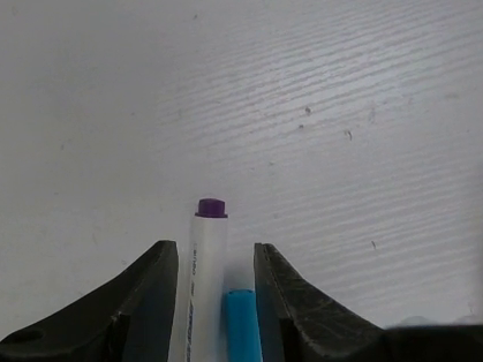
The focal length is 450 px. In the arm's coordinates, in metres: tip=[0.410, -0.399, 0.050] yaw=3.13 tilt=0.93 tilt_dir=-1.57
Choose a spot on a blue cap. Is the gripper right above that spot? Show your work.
Blue cap: at (240, 302)
Where the gripper would land: (217, 246)
Error right in the picture ≈ 0.008 m
Error up in the picture ≈ -0.021 m
Picture right, in the arm's axes = (cos(yaw), sin(yaw)) = (cos(3.13), sin(3.13)) = (-1.000, 0.012)
Picture up, in the arm's axes = (-sin(yaw), cos(yaw)) = (-0.012, -1.000)
Move = error right × picture right + error up × picture up = 0.008 × (-1.000, 0.012) + (-0.021) × (-0.012, -1.000) = (-0.008, 0.021) m
Goal = tip + move = (0.410, -0.399) + (-0.008, 0.021) = (0.402, -0.378) m
Distance to move = √((-0.008)² + 0.021²) = 0.022 m
Lined up (within 0.02 m)? 0.022 ≥ 0.02, so no
